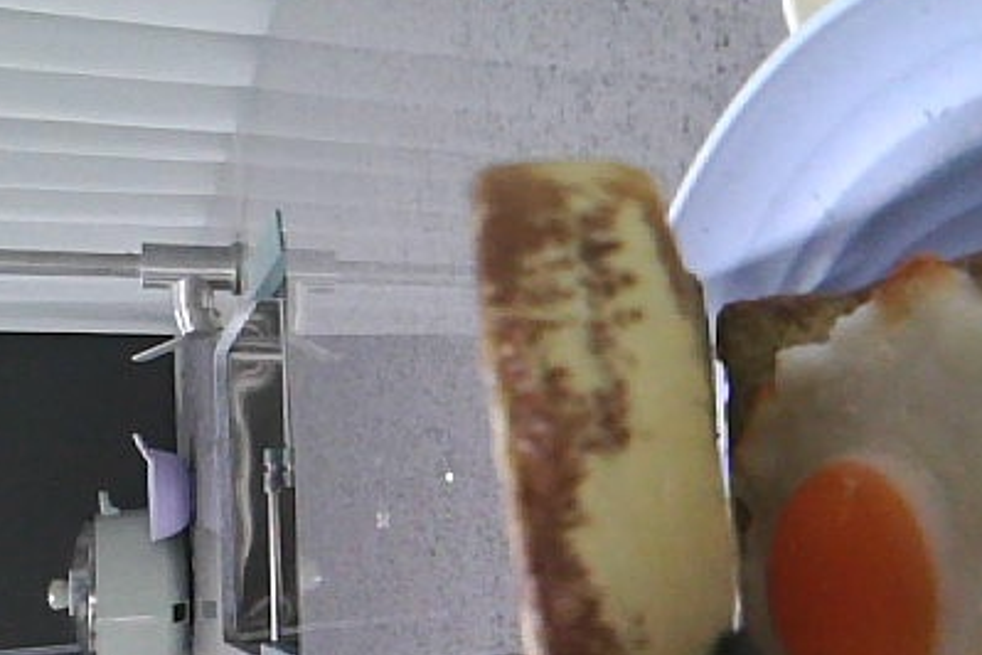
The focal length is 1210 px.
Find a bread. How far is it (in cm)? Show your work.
Pixel: (596, 326)
Edges: (522, 605), (732, 578)
Size in the image = √((732 - 522)² + (605 - 578)²) = 212 px
Actual size ≈ 1.8 cm
Distance from the camera = focal length · actual size / size in the image = 1210 · 1.8 / 212 = 10.3 cm
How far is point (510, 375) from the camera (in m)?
0.094
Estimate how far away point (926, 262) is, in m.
0.173
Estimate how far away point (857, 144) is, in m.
0.206
